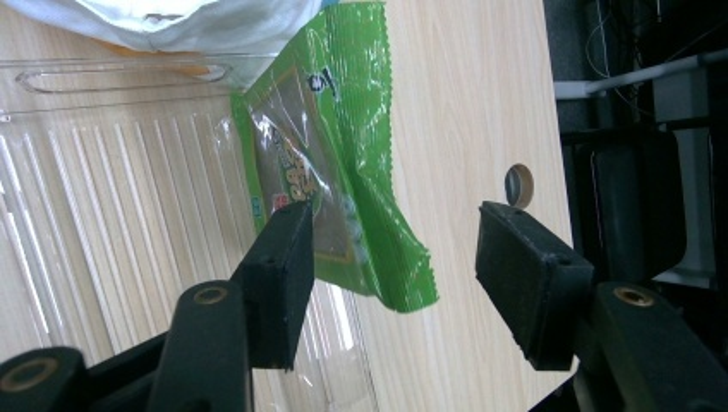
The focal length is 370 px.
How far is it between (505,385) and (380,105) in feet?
1.214

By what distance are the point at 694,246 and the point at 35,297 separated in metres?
1.643

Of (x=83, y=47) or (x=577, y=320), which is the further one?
(x=83, y=47)

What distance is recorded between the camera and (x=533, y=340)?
0.075 metres

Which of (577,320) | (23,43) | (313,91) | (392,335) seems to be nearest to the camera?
(577,320)

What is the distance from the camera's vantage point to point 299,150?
0.164 m

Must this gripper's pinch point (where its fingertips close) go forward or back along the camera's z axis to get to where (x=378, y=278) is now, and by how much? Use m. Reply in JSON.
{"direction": "forward", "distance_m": 0.032}

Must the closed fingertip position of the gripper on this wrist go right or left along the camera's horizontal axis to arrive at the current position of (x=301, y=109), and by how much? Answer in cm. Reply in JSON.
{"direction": "left", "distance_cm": 3.4}

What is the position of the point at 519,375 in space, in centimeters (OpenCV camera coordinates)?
(16.9, 18.4, 40.3)

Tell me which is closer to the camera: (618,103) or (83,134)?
(83,134)

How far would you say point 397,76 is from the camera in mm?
318

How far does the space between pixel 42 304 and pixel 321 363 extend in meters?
0.181

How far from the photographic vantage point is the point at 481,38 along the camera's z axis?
0.366 m

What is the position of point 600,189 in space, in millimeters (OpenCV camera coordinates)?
(557, -38, 873)

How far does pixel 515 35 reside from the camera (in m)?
0.391

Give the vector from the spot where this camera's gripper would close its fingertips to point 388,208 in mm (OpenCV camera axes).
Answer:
(0, -5, 25)

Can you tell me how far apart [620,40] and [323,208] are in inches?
73.75

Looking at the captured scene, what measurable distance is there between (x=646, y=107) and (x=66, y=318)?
1912 mm

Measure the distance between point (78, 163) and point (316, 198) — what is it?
151 mm

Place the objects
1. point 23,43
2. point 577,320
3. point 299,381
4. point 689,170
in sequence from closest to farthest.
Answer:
point 577,320 < point 23,43 < point 299,381 < point 689,170

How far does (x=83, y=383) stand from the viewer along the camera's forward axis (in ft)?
0.174

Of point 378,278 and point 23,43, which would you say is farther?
point 23,43

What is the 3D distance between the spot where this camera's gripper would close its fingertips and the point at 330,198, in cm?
4.7

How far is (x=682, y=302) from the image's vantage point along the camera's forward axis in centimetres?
129.1

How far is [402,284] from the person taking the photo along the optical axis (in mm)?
138

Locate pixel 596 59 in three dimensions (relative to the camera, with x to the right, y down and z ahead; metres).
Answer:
(0.951, -0.597, 1.510)

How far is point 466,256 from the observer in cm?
36.0
